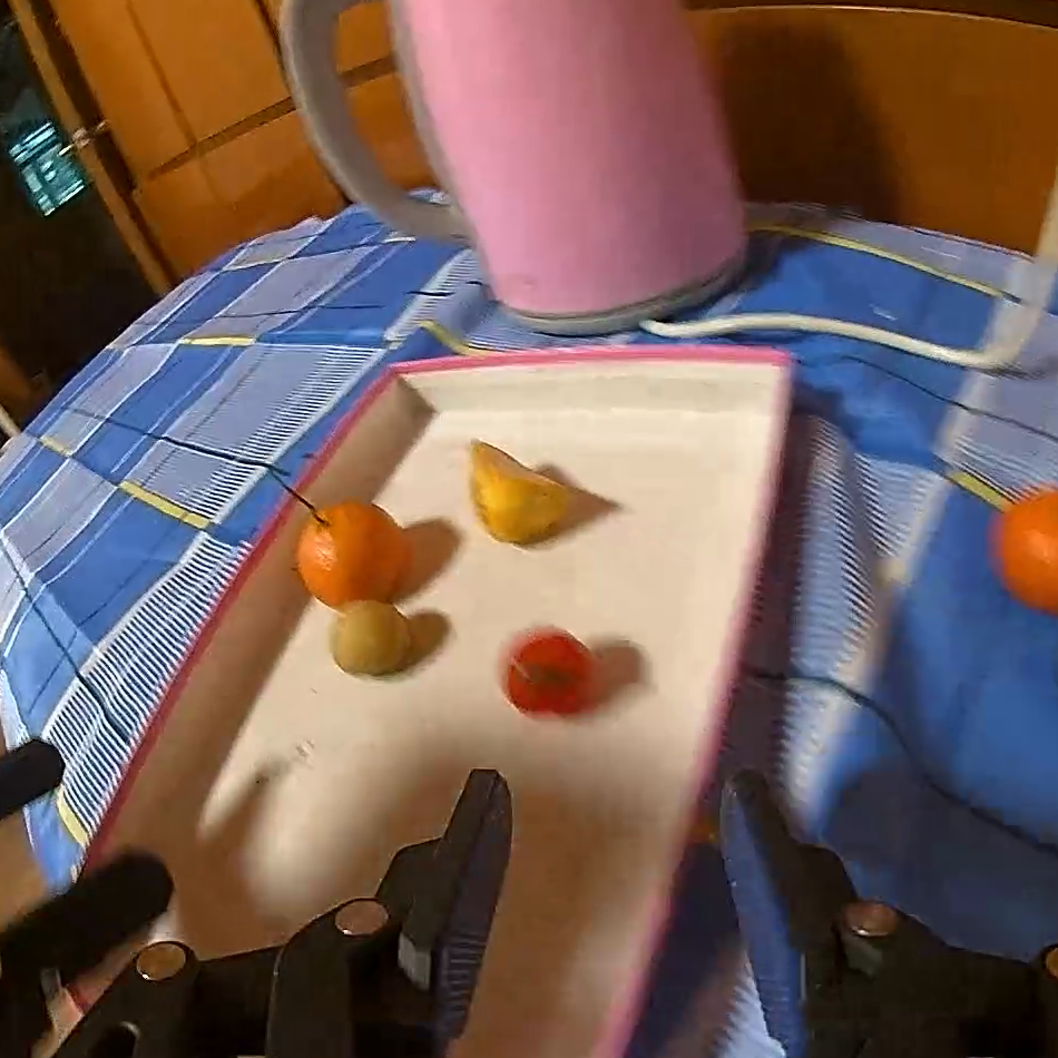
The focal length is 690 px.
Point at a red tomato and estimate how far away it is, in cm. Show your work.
Location: (549, 672)
Edges: (504, 671), (596, 674)
Span in pixels = sqrt((596 - 504)^2 + (674 - 671)^2) = 92 px
Real span: about 2.6 cm
Depth = focal length * real span / span in pixels = 690 * 2.6 / 92 = 19.5 cm
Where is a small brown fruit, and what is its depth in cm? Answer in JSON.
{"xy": [371, 638], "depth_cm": 21.2}
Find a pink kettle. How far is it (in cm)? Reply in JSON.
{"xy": [564, 85], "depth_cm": 22.7}
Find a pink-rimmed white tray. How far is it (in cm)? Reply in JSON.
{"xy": [758, 541], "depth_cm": 19.0}
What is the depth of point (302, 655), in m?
0.240
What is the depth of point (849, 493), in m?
0.217
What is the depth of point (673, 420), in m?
0.265
